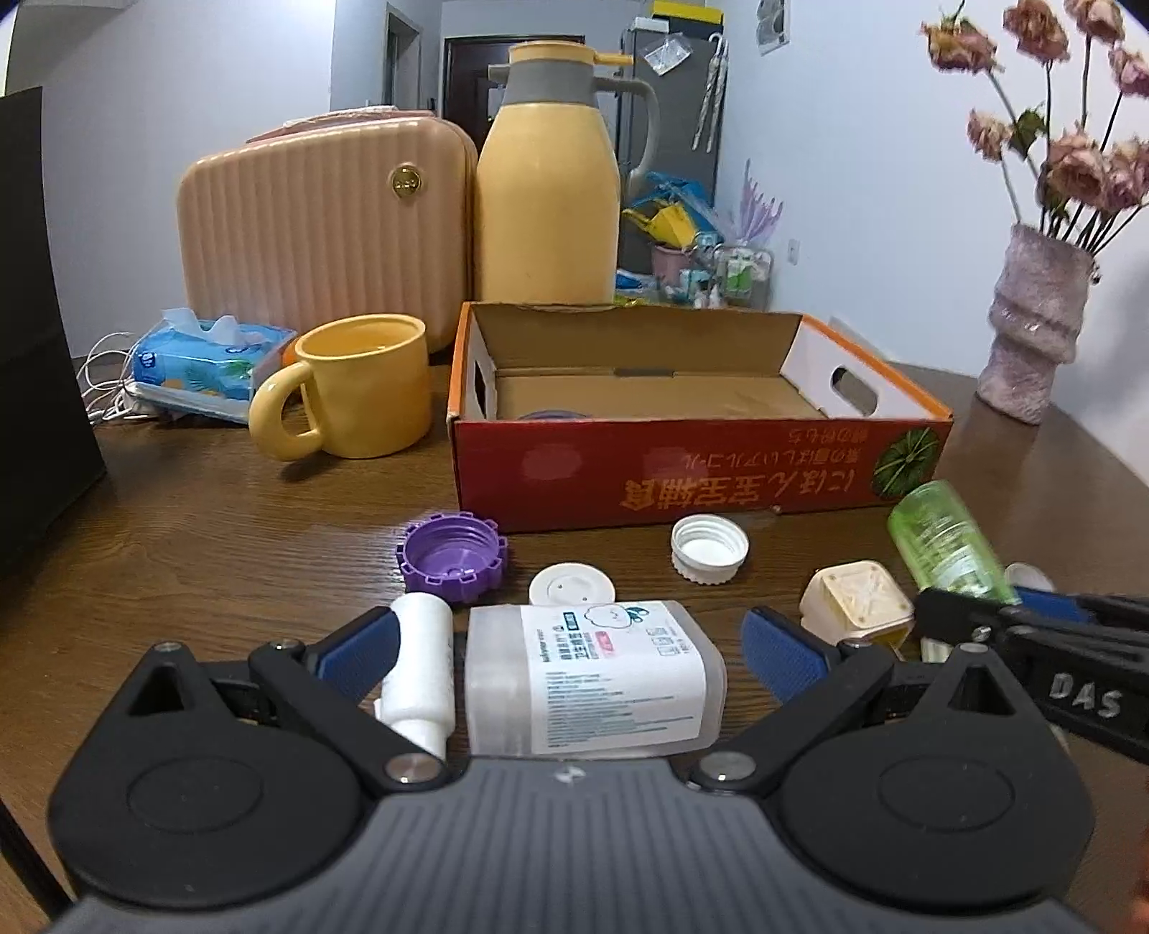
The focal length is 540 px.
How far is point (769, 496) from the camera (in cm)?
31.0
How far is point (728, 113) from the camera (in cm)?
228.6
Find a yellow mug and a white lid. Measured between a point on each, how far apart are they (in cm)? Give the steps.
Yellow mug: pixel (360, 371), depth ≈ 32.4 cm
White lid: pixel (560, 585), depth ≈ 25.4 cm
Gap in the image plane ≈ 17.8 cm
Depth gap = 32.4 − 25.4 = 7.0 cm
Straight-line distance = √(gap in the image plane² + depth gap²) = √(17.8² + 7.0²) = 19.1 cm
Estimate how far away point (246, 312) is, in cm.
45.0
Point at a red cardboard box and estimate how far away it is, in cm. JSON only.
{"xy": [620, 455], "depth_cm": 27.6}
